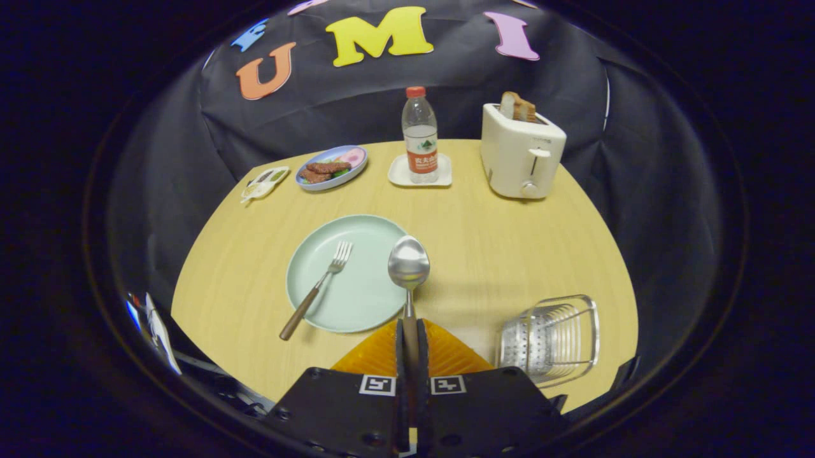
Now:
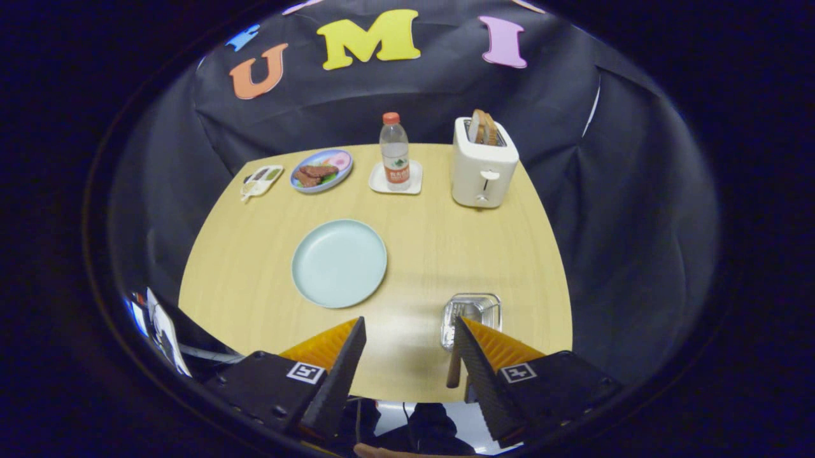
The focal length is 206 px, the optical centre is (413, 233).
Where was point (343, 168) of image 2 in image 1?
[357, 164]
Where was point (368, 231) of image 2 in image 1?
[391, 227]
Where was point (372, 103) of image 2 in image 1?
[386, 99]
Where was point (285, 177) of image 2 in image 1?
[291, 177]
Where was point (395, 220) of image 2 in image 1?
[425, 216]
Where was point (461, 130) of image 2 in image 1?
[494, 111]
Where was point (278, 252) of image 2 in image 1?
[275, 257]
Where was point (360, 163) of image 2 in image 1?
[376, 158]
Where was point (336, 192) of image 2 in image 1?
[349, 189]
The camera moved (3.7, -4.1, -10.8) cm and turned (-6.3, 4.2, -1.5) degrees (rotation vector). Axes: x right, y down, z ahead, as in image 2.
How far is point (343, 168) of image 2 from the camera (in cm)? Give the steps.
In image 1: (357, 164)
Lens distortion: too large to triangulate
Depth by eye ≈ 56.7 cm
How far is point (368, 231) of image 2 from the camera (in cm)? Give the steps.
In image 1: (391, 227)
Lens distortion: small
With the camera's turn undone = (391, 227) rotated by (6.3, -4.2, 1.5) degrees = (376, 203)
Disparity in y = 203 − 231 = -28 px
Pixels from centre = 203 − 233 = -30 px
Depth = (focal length × move down − pixels from centre × move ahead) ÷ disparity = (206 × (-4.1) − (-30) × (-10.8)) ÷ (-28) = (-844.6 − 324) ÷ (-28) = -1168.6 ÷ (-28) = 41.7 cm
